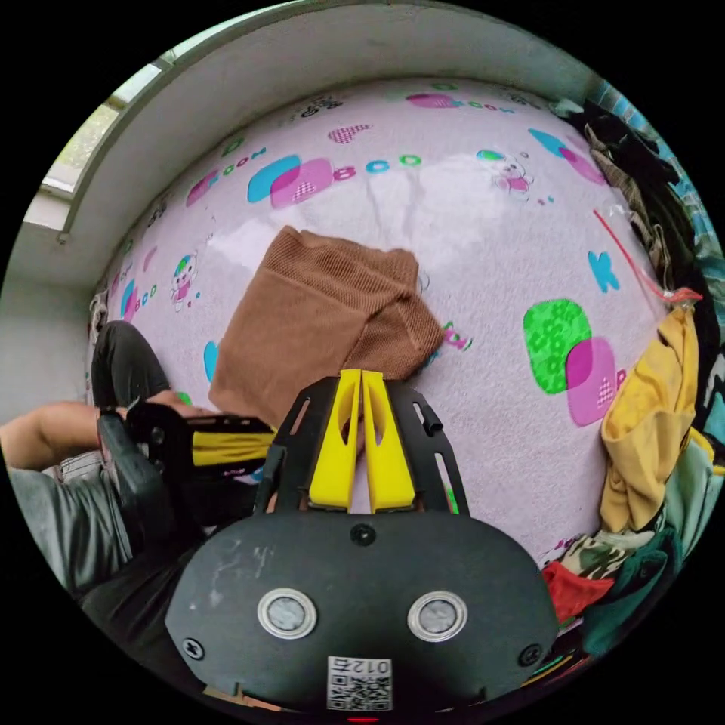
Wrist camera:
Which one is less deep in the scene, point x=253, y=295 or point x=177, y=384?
point x=253, y=295

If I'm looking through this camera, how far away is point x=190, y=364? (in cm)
32.1 cm

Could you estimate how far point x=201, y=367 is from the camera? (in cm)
31.3 cm

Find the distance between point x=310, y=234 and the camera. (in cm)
25.6 cm

